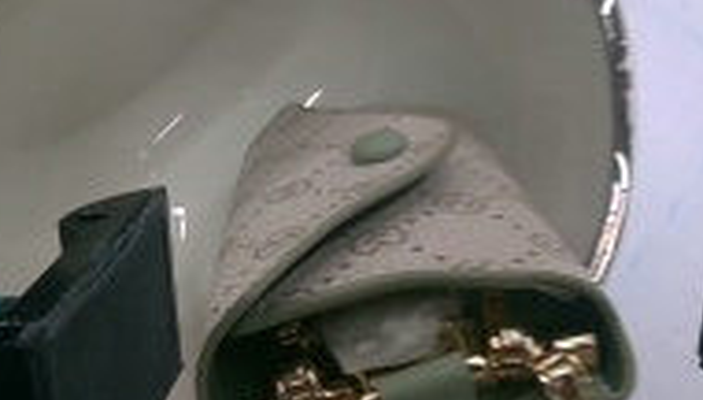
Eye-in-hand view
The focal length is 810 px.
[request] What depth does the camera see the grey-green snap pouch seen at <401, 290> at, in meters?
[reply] ~0.113 m.
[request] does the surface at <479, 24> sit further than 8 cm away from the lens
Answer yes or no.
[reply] Yes.
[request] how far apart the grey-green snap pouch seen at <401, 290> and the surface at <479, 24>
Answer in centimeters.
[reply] ~8.2 cm.
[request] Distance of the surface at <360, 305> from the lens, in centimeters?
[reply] ~11.4 cm.
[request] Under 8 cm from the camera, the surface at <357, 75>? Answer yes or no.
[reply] No.
